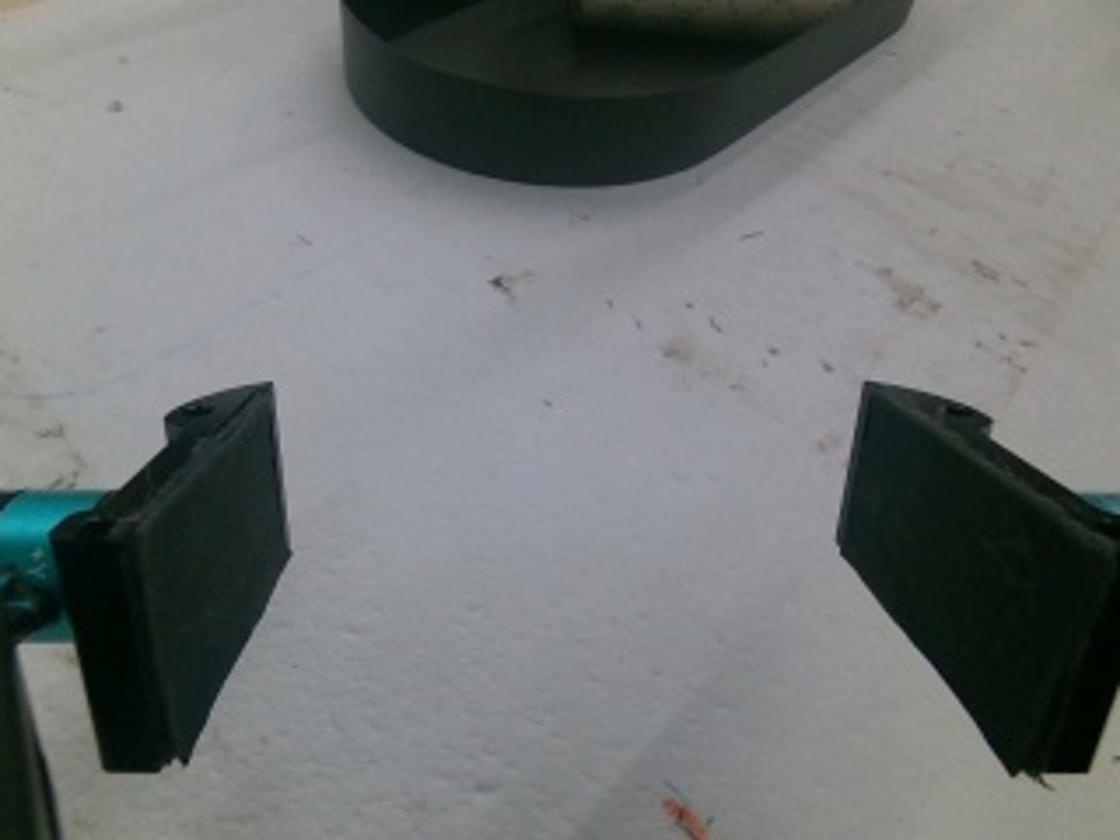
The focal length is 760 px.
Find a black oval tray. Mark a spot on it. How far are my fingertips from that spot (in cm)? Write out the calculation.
Where the fingertips would meet: pixel (562, 470), depth ≈ 11.4 cm
Black oval tray: pixel (540, 99), depth ≈ 21.8 cm
Ahead = object depth - fingertip depth = 21.8 - 11.4 = 10.4 cm
Right of the fingertips ≈ 0.3 cm
Down from the fingertips ≈ -10.0 cm
Straight-line distance = sqrt(ahead^2 + right^2 + down^2) = sqrt(10.4^2 + 0.3^2 + (-10.0)^2) = 14.4 cm
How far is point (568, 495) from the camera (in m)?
0.167
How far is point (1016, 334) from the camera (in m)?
0.209
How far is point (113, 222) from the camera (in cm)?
21.7
